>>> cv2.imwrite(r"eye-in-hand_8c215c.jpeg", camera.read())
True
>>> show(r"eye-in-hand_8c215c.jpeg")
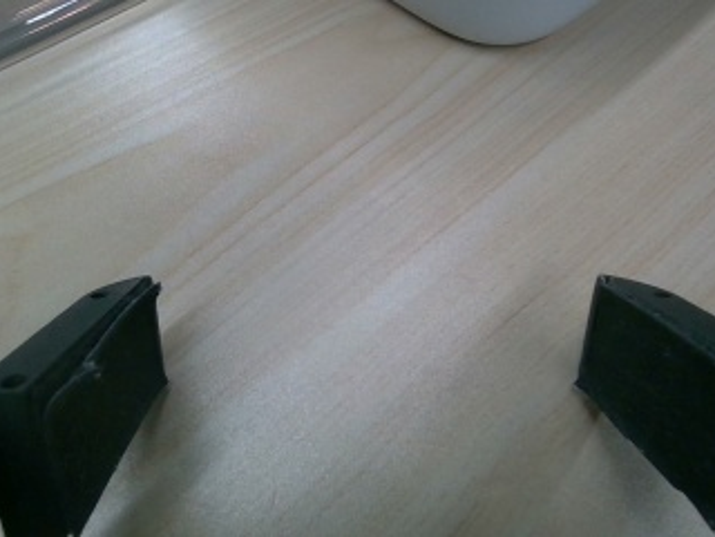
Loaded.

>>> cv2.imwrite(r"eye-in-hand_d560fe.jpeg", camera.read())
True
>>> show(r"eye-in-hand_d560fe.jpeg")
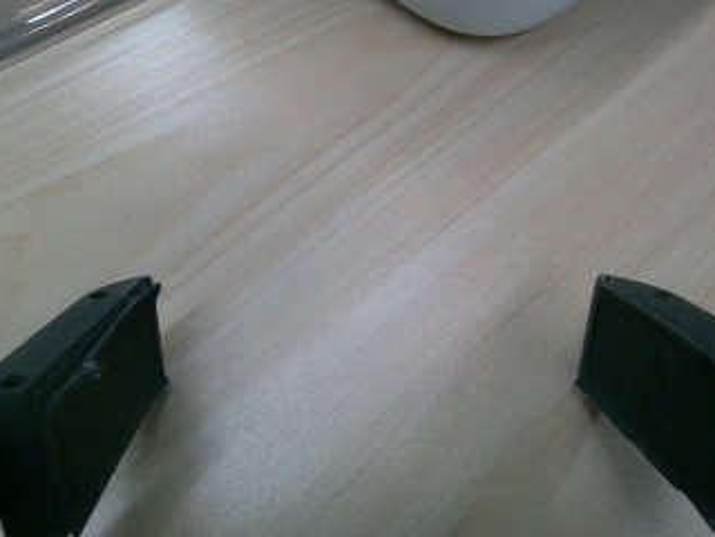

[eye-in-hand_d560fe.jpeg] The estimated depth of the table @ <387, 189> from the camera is 12.3 cm.
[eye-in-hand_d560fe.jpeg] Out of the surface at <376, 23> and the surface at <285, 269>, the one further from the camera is the surface at <376, 23>.
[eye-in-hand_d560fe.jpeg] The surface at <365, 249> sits 11.4 cm from the camera.
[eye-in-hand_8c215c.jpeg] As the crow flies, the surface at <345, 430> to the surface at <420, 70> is 10.4 cm.
